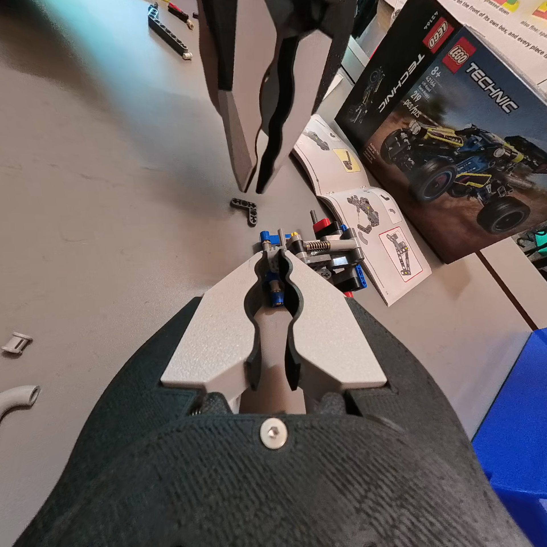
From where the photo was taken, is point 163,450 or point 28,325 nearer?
point 163,450

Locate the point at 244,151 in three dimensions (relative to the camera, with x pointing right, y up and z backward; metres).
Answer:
(-0.020, 0.082, -0.154)

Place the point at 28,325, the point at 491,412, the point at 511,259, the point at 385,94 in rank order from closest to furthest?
the point at 28,325
the point at 491,412
the point at 385,94
the point at 511,259

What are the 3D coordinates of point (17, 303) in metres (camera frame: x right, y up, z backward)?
(-0.128, -0.015, -0.115)

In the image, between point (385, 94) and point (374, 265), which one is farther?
point (385, 94)

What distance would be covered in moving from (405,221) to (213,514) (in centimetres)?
34.1

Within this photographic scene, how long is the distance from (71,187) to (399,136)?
33.1cm

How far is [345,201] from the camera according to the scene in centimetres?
24.6

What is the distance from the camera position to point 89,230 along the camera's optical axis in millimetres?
143

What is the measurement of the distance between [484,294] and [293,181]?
29.6 cm

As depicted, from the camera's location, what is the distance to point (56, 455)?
0.099m

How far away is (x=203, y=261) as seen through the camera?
6.52 inches

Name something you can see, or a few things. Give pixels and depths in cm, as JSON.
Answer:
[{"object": "black beam", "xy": [168, 32], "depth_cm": 25.3}, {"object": "toy-set box", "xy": [444, 133], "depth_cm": 24.6}, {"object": "assembly", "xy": [325, 254], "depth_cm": 15.2}, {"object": "blue bin", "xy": [518, 414], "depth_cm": 19.3}, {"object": "open instruction booklet", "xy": [370, 236], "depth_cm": 24.8}]

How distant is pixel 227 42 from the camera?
0.115m

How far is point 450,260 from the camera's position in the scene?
0.944 feet

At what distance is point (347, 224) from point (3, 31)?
32.1 centimetres

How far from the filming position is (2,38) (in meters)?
0.175

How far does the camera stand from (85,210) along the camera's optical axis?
0.482 feet
